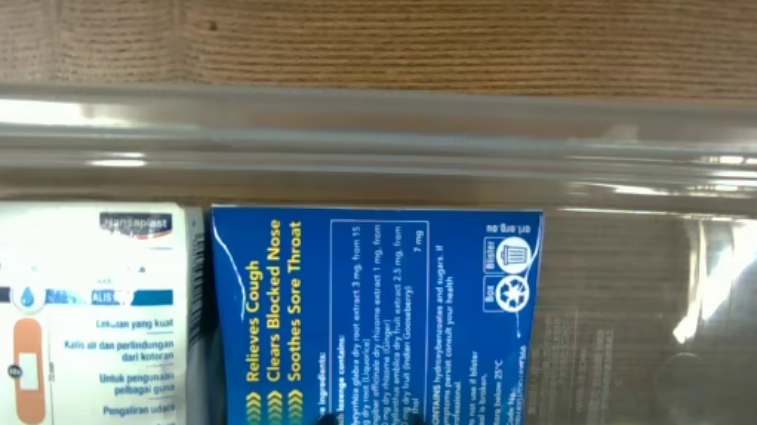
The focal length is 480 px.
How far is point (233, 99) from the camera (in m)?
0.146
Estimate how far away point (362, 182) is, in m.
0.150
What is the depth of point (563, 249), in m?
0.155
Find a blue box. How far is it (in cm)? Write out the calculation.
Location: (377, 298)
Edge pixels: (226, 367), (525, 373)
Apparent size = √((525 - 226)² + (373 - 367)²) = 299 px
Actual size ≈ 7.4 cm
Depth = focal length × actual size / apparent size = 480 × 7.4 / 299 = 11.9 cm
